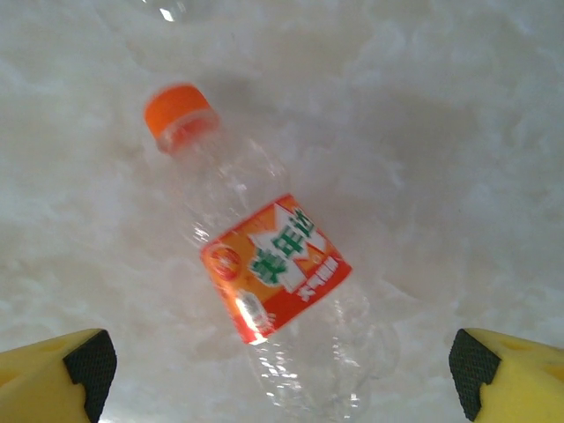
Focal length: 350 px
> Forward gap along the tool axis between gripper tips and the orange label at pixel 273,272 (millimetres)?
~37 millimetres
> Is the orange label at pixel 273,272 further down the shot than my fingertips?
no
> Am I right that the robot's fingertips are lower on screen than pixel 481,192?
yes
